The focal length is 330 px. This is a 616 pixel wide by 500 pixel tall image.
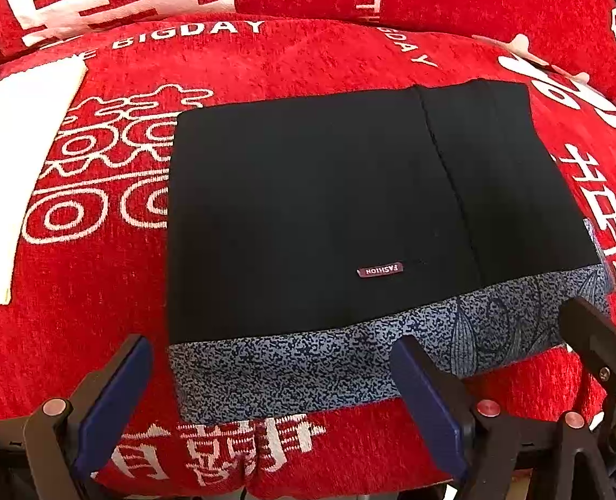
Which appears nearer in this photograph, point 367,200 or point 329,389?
point 329,389

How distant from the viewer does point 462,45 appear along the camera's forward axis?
1.235 ft

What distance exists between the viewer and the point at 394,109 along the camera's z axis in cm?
19.8

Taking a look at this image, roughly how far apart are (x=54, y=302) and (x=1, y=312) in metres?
0.052

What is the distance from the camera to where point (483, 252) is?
15.6 cm

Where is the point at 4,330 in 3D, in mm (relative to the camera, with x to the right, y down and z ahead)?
(-209, 59, 156)

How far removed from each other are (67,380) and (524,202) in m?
0.301

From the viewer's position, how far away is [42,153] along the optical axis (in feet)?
0.703

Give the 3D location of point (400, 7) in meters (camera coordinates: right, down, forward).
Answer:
(0.138, -0.328, 0.357)

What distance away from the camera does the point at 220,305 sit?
0.488 ft

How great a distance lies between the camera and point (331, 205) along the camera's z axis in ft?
0.564

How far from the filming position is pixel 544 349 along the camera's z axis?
0.140 metres

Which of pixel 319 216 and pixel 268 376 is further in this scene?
pixel 319 216

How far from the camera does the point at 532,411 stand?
0.619ft

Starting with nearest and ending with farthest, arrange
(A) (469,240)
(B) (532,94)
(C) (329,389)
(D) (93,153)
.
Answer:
(C) (329,389)
(A) (469,240)
(D) (93,153)
(B) (532,94)

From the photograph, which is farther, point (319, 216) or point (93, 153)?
point (93, 153)

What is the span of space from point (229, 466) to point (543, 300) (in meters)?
0.208

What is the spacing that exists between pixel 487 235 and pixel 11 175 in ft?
1.177

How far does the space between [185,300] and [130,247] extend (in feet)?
0.258

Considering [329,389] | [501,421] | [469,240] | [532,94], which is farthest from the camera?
[532,94]

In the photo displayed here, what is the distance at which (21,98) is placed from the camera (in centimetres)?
24.0

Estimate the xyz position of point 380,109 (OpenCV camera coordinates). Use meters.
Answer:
(0.048, -0.090, 0.199)

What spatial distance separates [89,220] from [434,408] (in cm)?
23.2
